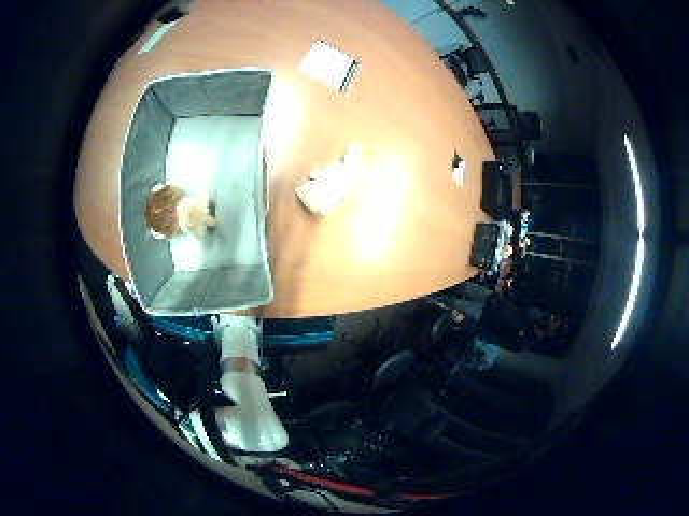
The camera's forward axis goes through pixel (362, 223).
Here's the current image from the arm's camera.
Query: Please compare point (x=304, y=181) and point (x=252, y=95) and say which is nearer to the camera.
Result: point (x=252, y=95)
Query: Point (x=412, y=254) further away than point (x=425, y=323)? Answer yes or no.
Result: no
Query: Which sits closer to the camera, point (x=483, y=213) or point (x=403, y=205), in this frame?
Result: point (x=403, y=205)
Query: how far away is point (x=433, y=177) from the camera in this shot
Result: 66.8 centimeters
